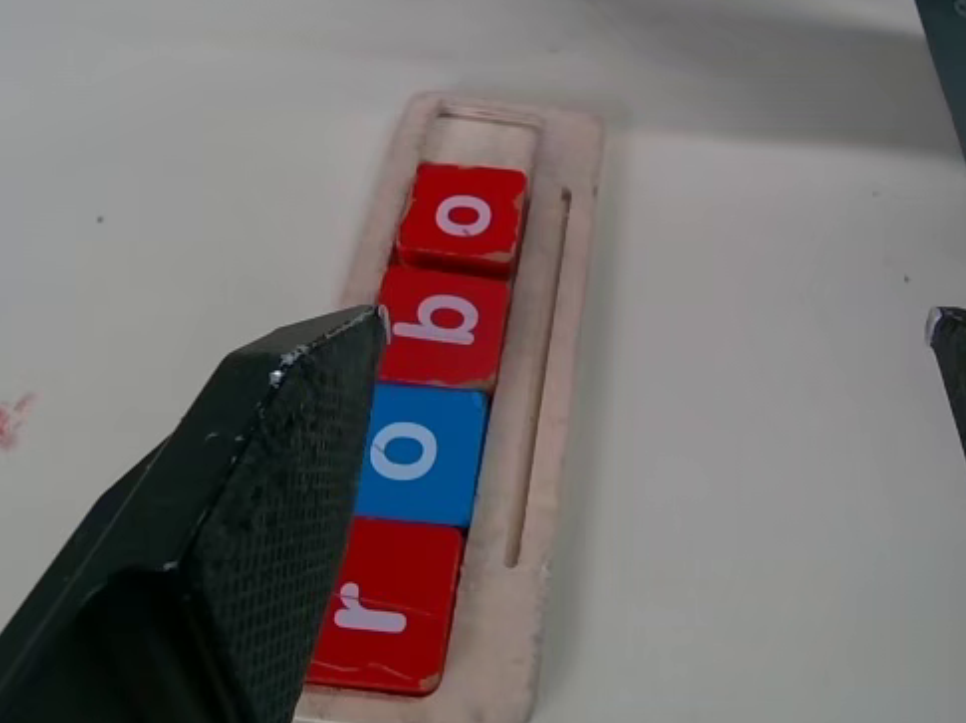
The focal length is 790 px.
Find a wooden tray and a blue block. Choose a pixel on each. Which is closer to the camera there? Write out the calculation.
Wooden tray: pixel (486, 696), depth ≈ 15.3 cm
Blue block: pixel (423, 447), depth ≈ 17.5 cm
Depths: 15.3 < 17.5
Closer: wooden tray
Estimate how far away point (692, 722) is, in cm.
15.7
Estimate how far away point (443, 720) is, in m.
0.15
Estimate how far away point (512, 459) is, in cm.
18.0
